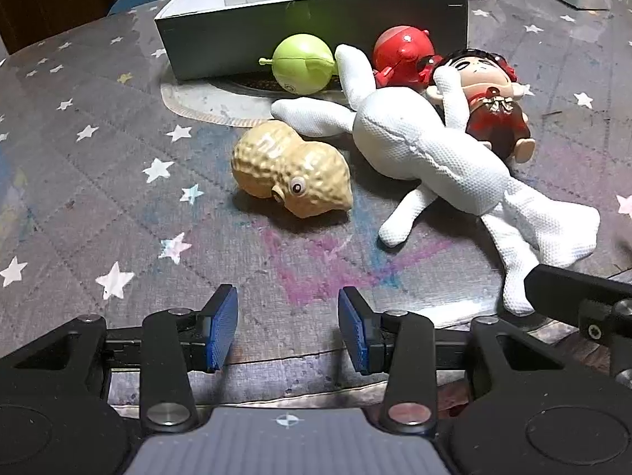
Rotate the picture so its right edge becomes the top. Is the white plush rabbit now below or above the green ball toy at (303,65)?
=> Above
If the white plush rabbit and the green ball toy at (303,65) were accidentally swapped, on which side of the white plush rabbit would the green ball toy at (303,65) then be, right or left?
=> Right
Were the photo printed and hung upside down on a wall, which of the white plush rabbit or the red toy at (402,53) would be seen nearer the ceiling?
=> The white plush rabbit
